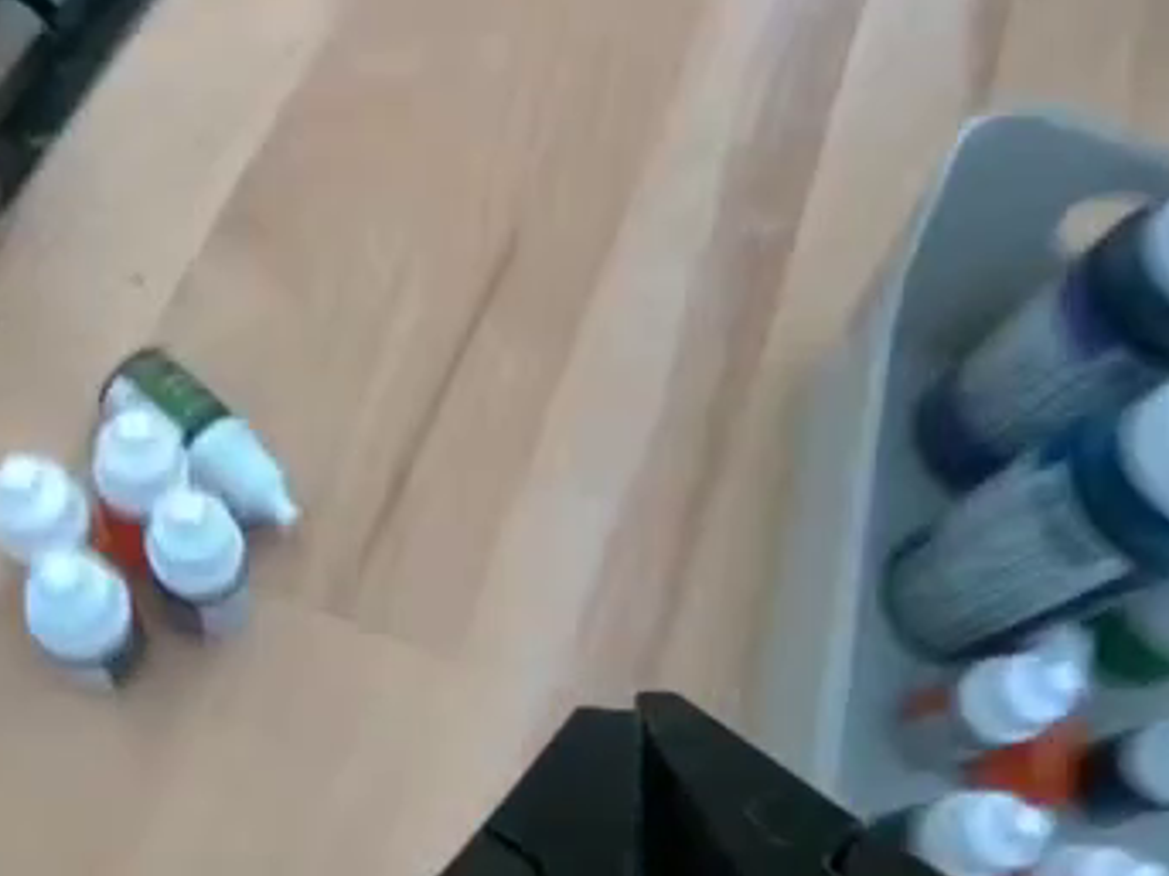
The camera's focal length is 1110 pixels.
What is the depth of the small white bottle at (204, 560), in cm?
19.9
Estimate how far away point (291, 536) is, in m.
0.245
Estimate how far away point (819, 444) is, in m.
0.261
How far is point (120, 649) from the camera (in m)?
0.207
